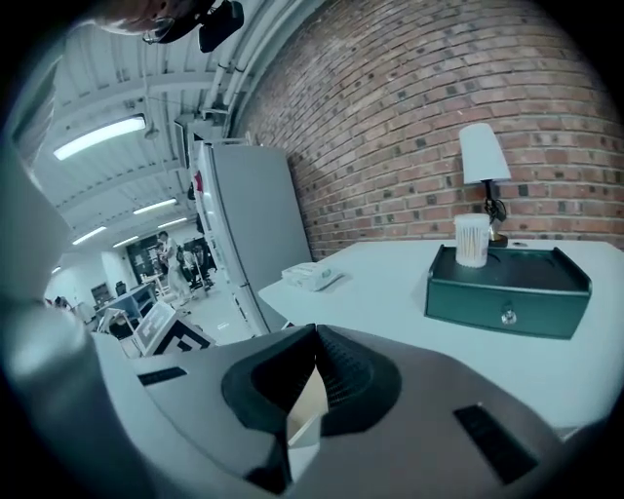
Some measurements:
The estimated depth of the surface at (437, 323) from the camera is 17.7 centimeters.
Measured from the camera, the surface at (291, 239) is 101.7 centimeters away.
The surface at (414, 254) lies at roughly 45.9 centimeters from the camera.
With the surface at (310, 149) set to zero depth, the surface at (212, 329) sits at 66.0 centimeters.
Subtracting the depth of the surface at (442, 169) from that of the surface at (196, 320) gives 141.2 centimeters.
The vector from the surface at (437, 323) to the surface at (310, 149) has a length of 108.6 centimeters.
